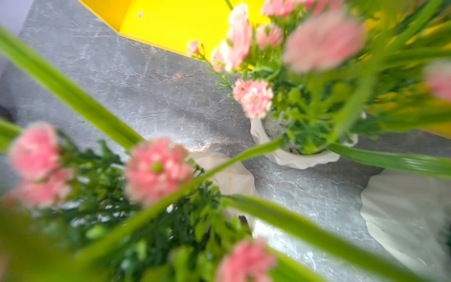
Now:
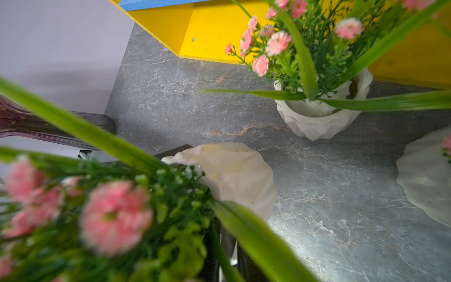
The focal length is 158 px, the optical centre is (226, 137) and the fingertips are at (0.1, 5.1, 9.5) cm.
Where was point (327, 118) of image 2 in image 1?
[312, 159]
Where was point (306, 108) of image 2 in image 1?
[289, 145]
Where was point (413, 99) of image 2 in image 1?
[426, 163]
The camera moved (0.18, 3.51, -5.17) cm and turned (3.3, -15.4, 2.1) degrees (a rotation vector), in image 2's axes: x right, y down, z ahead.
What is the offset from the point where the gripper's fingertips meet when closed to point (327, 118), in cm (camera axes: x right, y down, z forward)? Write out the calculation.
Same point in image 1: (312, 159)
Lens distortion: small
Corrected for the turn = (312, 159) rotated by (-3.3, 15.4, -2.1) degrees = (381, 170)
Shift in x = 381 - 327 = 54 px
Pixels from centre = 381 - 226 = 155 px
Depth = (focal length · move right - pixels from centre · move ahead) / shift = (158 · 0.18 - 155 · (-5.17)) / 54 = (28.44 - (-801.35)) / 54 = 829.79 / 54 = 15.4 cm
Right of the camera ≈ 9.8 cm
Down from the camera ≈ -1.7 cm
Offset = (right, down, depth) - fingertips = (9.8, -1.7, 15.4) - (0.1, 5.1, 9.5) = (9.7, -6.8, 5.9) cm
Would closing now pinch that exact spot? no
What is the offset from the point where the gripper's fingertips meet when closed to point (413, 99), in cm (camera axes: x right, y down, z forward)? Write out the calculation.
Same point in image 1: (426, 163)
Lens distortion: small
Corrected for the turn = (426, 163) rotated by (-3.3, 15.4, -2.1) degrees = (607, 178)
Shift in x = 607 - 413 = 194 px
Pixels from centre = 607 - 226 = 381 px
Depth = (focal length · move right - pixels from centre · move ahead) / shift = (158 · 0.18 - 381 · (-5.17)) / 194 = (28.44 - (-1969.77)) / 194 = 1998.21 / 194 = 10.3 cm
Right of the camera ≈ 12.2 cm
Down from the camera ≈ -2.3 cm
Offset = (right, down, depth) - fingertips = (12.2, -2.3, 10.3) - (0.1, 5.1, 9.5) = (12.1, -7.4, 0.8) cm
Would closing now pinch that exact spot? no
